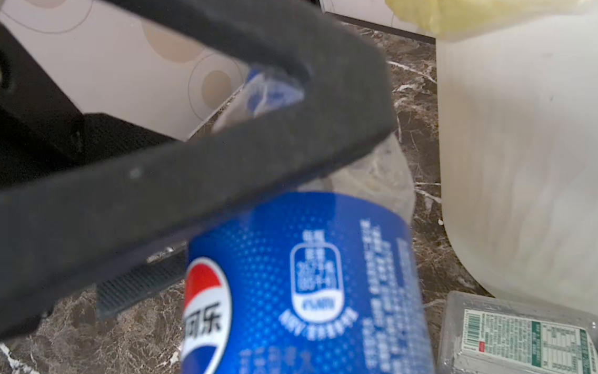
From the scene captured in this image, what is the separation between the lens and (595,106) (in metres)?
0.120

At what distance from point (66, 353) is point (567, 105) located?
465 millimetres

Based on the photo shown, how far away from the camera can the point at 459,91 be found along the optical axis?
183mm

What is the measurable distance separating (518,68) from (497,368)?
166 mm

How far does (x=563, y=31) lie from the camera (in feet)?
0.361

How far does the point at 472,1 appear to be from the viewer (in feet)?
0.412

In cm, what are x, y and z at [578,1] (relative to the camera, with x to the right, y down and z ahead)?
(7.7, -4.7, 10.0)

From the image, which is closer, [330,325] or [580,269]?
[330,325]

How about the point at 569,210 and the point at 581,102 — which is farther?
the point at 569,210

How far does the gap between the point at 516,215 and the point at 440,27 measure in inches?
4.14

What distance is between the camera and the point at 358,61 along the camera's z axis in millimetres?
62

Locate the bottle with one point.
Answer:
[302,312]

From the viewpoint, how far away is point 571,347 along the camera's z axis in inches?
7.71

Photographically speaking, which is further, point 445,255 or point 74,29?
point 74,29

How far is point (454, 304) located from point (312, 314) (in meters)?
0.209

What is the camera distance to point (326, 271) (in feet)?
0.207

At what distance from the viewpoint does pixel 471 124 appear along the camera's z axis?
184 millimetres

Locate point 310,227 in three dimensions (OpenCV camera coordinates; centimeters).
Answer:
(0.2, 0.7, 6.6)
